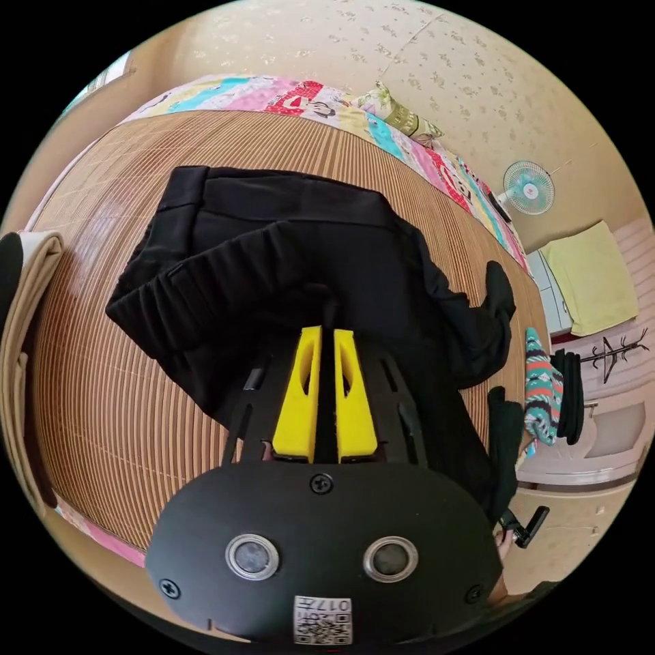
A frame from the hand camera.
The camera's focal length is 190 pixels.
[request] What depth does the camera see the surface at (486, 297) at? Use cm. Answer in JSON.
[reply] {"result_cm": 45.9}
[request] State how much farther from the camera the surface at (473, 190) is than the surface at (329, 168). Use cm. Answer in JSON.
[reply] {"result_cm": 45.7}
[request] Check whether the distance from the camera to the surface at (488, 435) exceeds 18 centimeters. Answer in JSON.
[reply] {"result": true}
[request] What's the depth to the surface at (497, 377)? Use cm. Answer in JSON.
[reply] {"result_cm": 42.0}
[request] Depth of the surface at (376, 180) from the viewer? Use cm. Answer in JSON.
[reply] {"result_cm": 36.9}
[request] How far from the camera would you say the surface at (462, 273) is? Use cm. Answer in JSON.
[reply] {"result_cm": 44.1}
